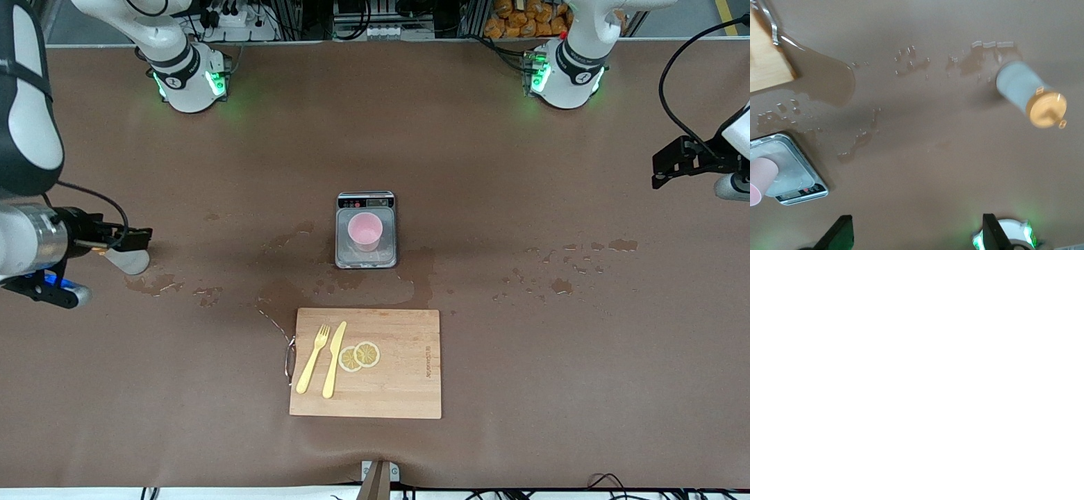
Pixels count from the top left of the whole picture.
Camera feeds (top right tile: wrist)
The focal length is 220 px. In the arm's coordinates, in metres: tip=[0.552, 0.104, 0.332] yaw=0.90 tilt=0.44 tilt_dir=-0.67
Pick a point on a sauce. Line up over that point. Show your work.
Sauce: pixel (1029, 94)
Spot straight below the gripper: (925, 79)
Error right in the picture ≈ 0.161 m
Error up in the picture ≈ 0.016 m (measured parallel to the ground, though from here the point appears below the landing spot)
Picture right, in the arm's axes = (cos(yaw), sin(yaw)) = (cos(0.90), sin(0.90)) = (0.622, 0.783)
Picture up, in the arm's axes = (-sin(yaw), cos(yaw)) = (-0.783, 0.622)
Move = error right × picture right + error up × picture up = 0.161 × (0.622, 0.783) + 0.016 × (-0.783, 0.622) = (0.088, 0.136) m
Target = tip + move = (0.552, 0.104) + (0.088, 0.136) = (0.640, 0.240) m
Distance to move = √(0.088² + 0.136²) = 0.162 m
Lined up before the move (within 0.02 m)? 0.162 ≥ 0.02, so no
